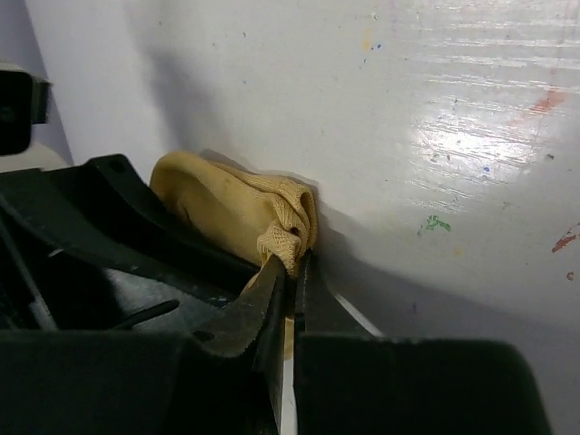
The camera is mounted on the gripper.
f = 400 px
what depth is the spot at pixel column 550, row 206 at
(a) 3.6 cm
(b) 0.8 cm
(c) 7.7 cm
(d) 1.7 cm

c

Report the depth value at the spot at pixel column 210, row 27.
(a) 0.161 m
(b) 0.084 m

a

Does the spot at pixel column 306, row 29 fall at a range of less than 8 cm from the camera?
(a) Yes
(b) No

b

